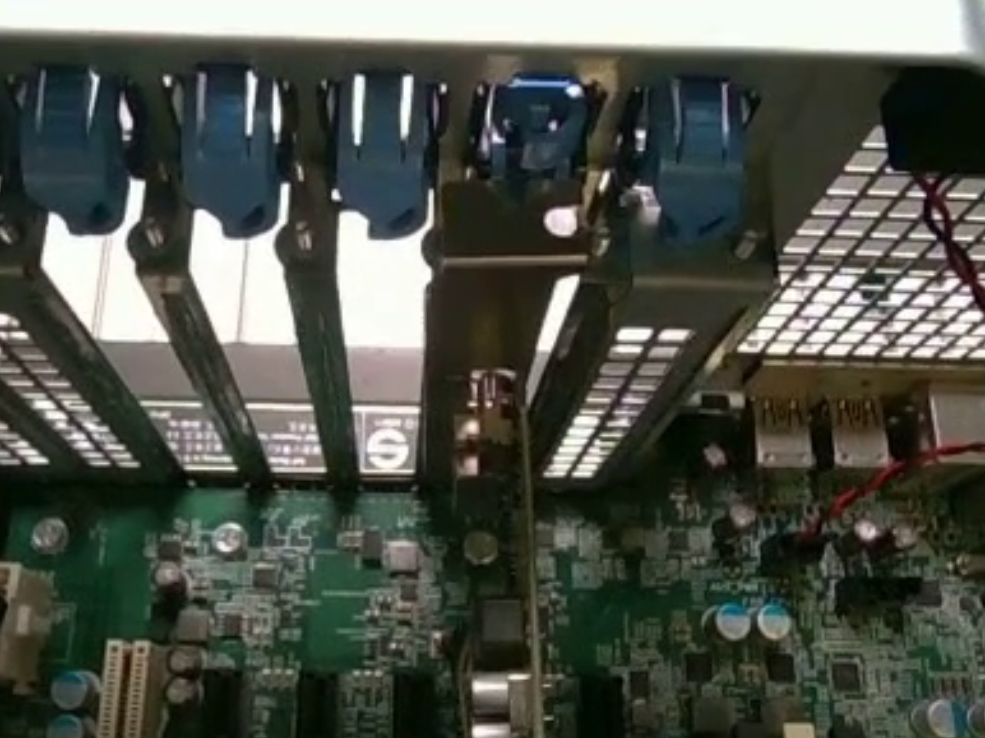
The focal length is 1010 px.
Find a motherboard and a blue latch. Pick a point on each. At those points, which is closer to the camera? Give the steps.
Motherboard: pixel (963, 700), depth ≈ 22.5 cm
Blue latch: pixel (72, 149), depth ≈ 12.6 cm
Comparison: 12.6 < 22.5
Answer: blue latch
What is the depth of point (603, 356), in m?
0.159
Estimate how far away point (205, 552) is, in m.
0.233
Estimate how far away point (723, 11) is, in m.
0.102
